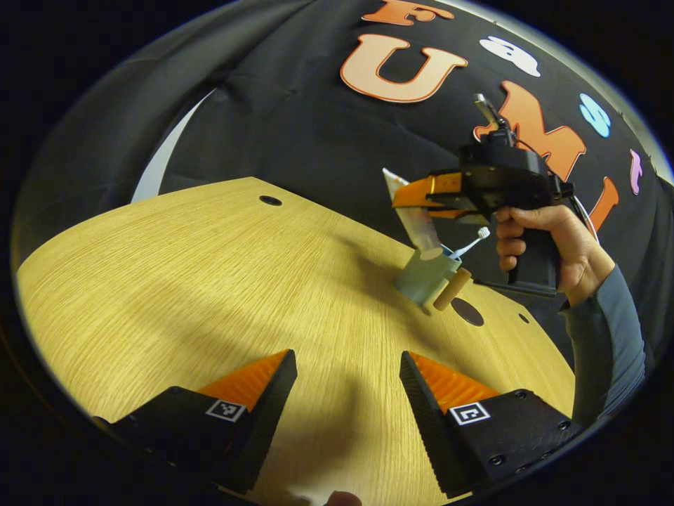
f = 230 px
Does the round dark coaster @ x=467, y=311 appear closer to the camera than the wooden handle @ x=451, y=289 in this picture? Reply YES or NO. -> NO
Measure the wooden desktop @ x=177, y=281 to the round dark coaster @ x=467, y=311, straight line. Give it in millimeters. Number only. -> 504
Please tell me whether the pale blue-green cup @ x=420, y=280 or the wooden desktop @ x=177, y=281 is farther from the camera. -> pale blue-green cup
